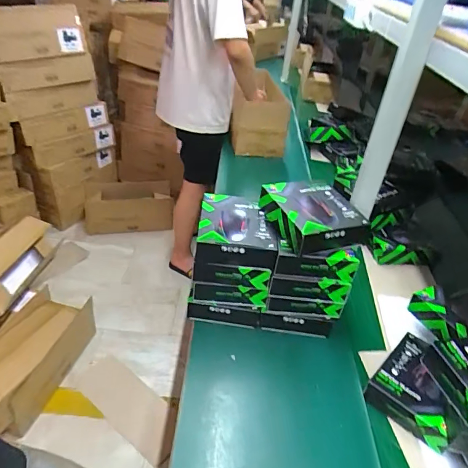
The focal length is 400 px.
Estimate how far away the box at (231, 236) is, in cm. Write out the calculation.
Opposite edges: (196, 239), (277, 239)
Physical size: about 17.2 cm
Apparent size = 277 - 196 = 81 px
Distance = focal length * physical size / apparent size = 400 * 17.2 / 81 = 84.9 cm
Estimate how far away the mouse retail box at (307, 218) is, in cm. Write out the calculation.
Opposite edges: (267, 220), (367, 220)
Physical size: about 20.7 cm
Apparent size = 367 - 267 = 100 px
Distance = focal length * physical size / apparent size = 400 * 20.7 / 100 = 82.8 cm
